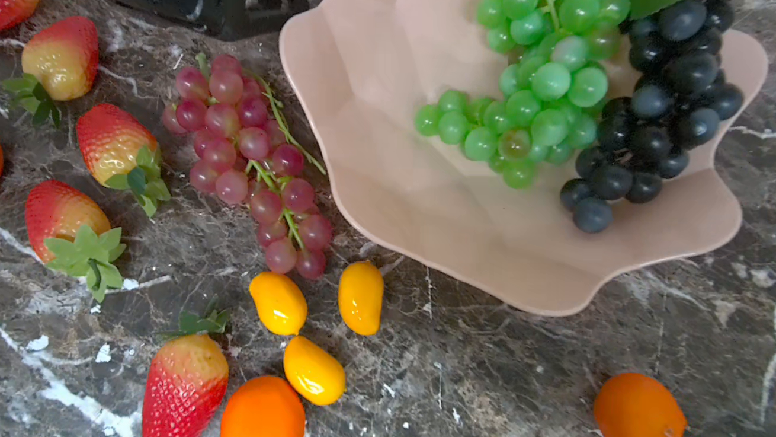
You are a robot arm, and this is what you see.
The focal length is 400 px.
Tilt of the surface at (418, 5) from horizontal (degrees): 35
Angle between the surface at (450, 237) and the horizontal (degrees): 41
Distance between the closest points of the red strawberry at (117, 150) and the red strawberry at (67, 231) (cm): 1.0
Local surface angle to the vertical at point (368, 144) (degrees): 53
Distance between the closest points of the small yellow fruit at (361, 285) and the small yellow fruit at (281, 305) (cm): 2.0
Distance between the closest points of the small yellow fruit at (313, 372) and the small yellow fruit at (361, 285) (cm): 1.9
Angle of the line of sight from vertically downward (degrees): 18
